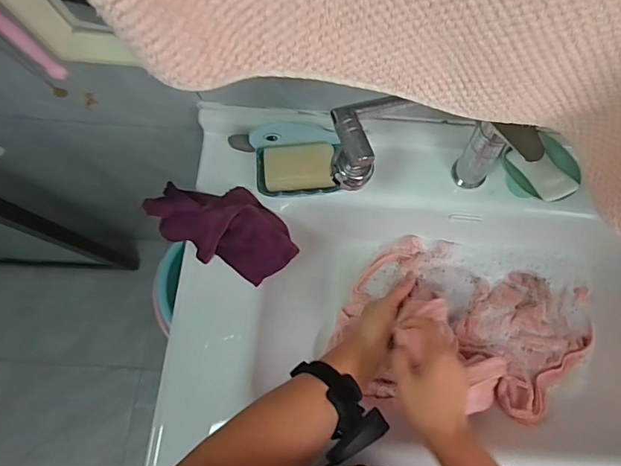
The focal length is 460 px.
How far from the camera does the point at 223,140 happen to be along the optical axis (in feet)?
2.295

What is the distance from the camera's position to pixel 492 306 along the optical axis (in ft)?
2.337

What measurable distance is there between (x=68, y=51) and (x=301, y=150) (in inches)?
12.42

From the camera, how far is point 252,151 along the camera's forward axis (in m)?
0.693

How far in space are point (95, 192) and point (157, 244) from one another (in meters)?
0.232

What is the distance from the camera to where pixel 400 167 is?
2.251 ft

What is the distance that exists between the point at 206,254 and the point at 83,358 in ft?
2.965

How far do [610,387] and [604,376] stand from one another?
1.9 centimetres

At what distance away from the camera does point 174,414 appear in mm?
614

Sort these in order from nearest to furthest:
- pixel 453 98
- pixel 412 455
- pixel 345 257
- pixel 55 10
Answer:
pixel 453 98 → pixel 55 10 → pixel 412 455 → pixel 345 257

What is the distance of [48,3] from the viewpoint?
0.347 metres

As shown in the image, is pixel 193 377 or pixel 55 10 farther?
pixel 193 377

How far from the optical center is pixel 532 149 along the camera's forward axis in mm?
454

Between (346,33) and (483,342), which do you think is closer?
(346,33)

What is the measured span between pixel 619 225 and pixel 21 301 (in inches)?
58.11

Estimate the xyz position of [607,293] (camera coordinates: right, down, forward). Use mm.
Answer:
(472, 97, 667)

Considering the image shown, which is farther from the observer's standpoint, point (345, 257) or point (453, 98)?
point (345, 257)

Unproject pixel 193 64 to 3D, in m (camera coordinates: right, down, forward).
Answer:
(-0.065, -0.097, 0.281)

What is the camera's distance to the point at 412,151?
673 mm

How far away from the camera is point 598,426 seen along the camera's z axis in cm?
60.8

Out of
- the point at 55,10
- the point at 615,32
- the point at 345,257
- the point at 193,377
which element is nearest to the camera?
the point at 615,32

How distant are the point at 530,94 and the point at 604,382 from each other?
54.8 cm

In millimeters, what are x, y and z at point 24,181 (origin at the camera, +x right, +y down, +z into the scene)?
(-621, -113, 1140)
